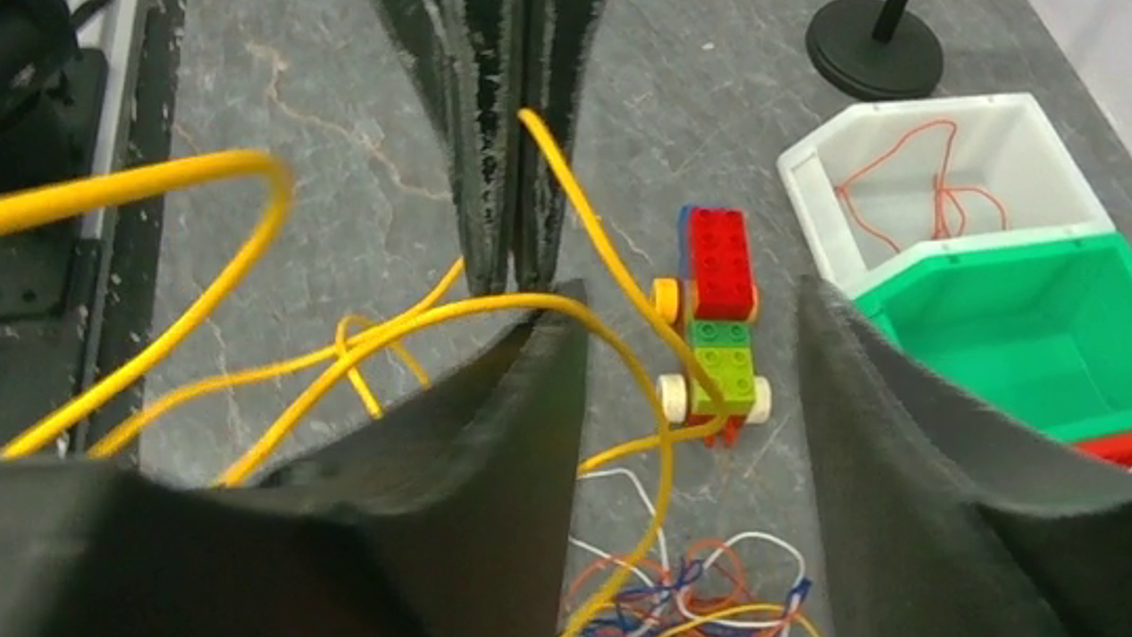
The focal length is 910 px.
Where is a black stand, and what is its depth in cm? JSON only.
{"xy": [873, 45], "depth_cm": 73.3}
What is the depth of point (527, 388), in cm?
9.6
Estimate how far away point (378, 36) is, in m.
0.654
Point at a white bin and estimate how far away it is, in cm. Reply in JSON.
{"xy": [879, 221], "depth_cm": 63.7}
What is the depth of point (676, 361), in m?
0.538
